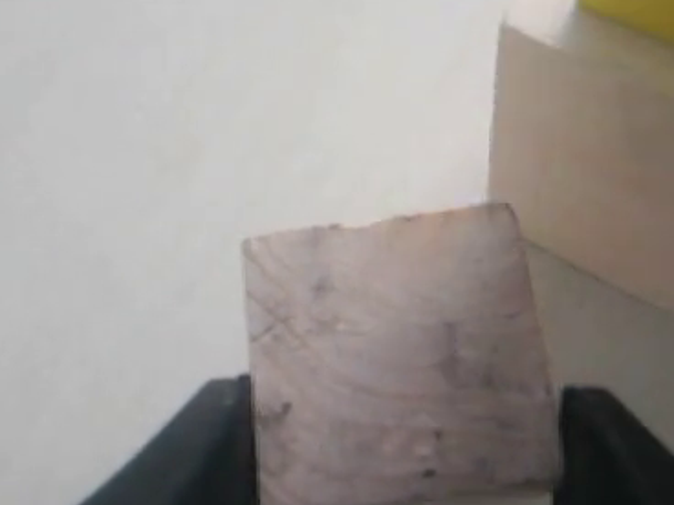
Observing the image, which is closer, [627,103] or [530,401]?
[530,401]

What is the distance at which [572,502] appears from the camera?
11.3 centimetres

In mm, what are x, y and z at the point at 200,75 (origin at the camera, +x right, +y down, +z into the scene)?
(-35, -45, 233)

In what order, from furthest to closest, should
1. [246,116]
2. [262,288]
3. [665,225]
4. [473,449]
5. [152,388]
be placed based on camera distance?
[246,116] > [152,388] > [665,225] > [262,288] > [473,449]

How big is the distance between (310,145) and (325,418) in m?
0.120

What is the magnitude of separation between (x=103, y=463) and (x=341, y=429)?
0.107m

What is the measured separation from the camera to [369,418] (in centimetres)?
11.0

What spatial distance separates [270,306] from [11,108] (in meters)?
0.146

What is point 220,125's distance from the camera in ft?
0.747

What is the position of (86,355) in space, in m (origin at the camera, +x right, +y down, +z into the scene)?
(-0.056, 0.023, 0.212)

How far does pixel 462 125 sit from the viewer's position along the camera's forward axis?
0.219 metres

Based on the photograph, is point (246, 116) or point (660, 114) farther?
point (246, 116)

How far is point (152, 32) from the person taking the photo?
0.240 m

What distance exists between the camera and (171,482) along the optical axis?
95 mm

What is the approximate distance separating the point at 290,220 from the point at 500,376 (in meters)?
0.111

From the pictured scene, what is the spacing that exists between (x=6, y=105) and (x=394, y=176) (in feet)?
0.335

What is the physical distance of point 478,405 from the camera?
11.1cm

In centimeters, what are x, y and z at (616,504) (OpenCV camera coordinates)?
(3.0, 2.7, 9.7)

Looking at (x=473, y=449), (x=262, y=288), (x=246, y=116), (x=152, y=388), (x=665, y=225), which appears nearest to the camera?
(x=473, y=449)

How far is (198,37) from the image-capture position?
23.7 cm

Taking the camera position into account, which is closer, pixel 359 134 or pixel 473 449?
pixel 473 449

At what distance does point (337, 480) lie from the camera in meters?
0.091

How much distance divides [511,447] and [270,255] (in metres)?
0.040
